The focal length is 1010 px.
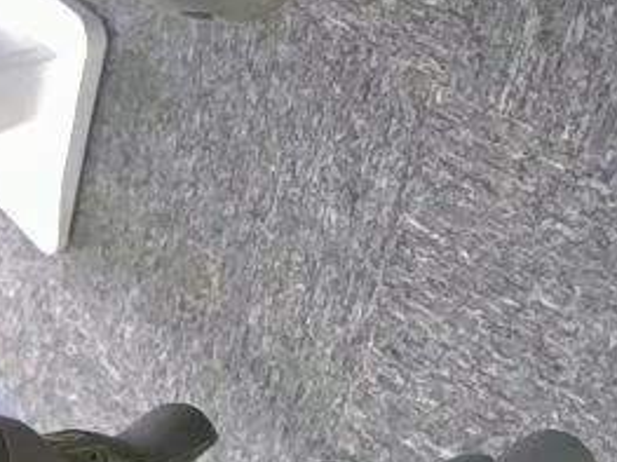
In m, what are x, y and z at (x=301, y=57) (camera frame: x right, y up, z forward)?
(-0.006, 0.164, 0.952)

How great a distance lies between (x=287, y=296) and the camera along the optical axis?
39.58 inches

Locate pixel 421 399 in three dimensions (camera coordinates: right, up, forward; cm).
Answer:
(10.0, -15.0, 89.8)

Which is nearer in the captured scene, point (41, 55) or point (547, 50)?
point (547, 50)

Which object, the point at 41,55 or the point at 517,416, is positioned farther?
the point at 41,55

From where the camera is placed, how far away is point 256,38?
3.248 ft

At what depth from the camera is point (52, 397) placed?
1.36m

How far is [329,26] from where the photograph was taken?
0.92 metres

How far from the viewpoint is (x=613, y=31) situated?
724mm

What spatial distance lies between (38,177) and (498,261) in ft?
2.15

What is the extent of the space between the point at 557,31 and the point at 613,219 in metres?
0.15

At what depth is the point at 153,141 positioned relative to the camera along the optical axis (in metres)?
1.13

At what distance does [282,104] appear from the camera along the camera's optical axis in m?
0.98

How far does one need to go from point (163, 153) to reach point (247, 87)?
159 millimetres

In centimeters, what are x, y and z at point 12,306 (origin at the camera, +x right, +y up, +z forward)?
(-41.1, -10.4, 141.0)

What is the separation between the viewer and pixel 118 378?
1.24 m

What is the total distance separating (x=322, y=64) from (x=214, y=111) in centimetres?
16.4

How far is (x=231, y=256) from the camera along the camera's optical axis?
1060 millimetres

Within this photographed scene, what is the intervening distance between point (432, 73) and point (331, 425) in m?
0.36

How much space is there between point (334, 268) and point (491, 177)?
0.20 meters
